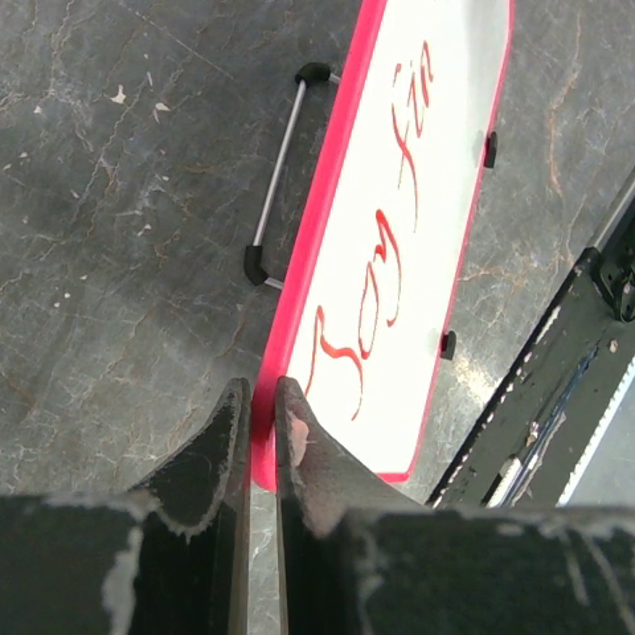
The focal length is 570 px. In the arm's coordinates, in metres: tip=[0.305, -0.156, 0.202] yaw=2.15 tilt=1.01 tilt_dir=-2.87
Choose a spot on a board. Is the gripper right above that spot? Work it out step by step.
Board: at (422, 185)
Where the gripper would land: (115, 368)
Offset right in the image ≈ 0.110 m
Offset up in the image ≈ 0.084 m
Image right, in the arm's axes = (cos(yaw), sin(yaw)) = (cos(2.15), sin(2.15)) = (-0.547, 0.837)
Image up, in the arm's axes = (-sin(yaw), cos(yaw)) = (-0.837, -0.547)
Move = offset right × image right + offset up × image up = 0.110 × (-0.547, 0.837) + 0.084 × (-0.837, -0.547) = (-0.130, 0.046) m
Goal = tip + move = (0.305, -0.156) + (-0.130, 0.046) = (0.175, -0.110) m
Length of the move = √((-0.130)² + 0.046²) = 0.138 m
Lined up (within 0.02 m)? 0.138 ≥ 0.02, so no
